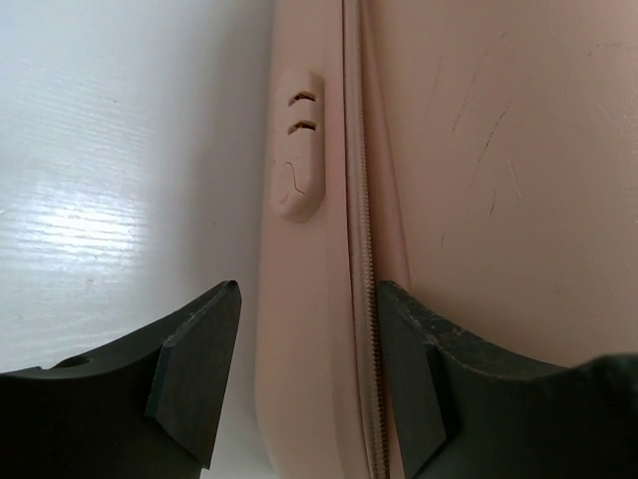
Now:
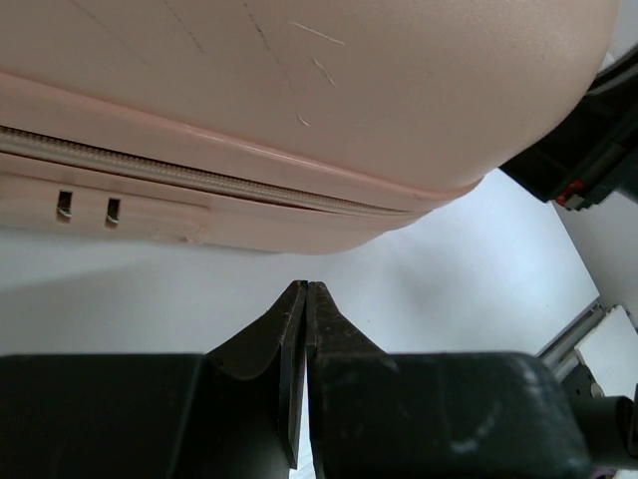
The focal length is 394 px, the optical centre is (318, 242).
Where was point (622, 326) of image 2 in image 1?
out of view
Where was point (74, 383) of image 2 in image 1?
on the gripper
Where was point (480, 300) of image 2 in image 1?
out of view
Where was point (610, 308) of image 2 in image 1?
out of view
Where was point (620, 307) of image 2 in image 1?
out of view
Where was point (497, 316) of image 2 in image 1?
out of view
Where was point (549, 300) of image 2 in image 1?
out of view
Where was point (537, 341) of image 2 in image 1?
out of view
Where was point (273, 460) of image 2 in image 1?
on the gripper
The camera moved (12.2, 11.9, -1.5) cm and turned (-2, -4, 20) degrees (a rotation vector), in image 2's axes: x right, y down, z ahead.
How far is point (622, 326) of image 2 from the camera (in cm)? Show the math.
Same point in image 1: out of view, so can't triangulate
Depth ≈ 57.1 cm
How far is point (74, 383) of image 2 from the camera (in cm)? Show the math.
Same point in image 1: it moves with the camera, so can't triangulate
Depth ≈ 3.3 cm
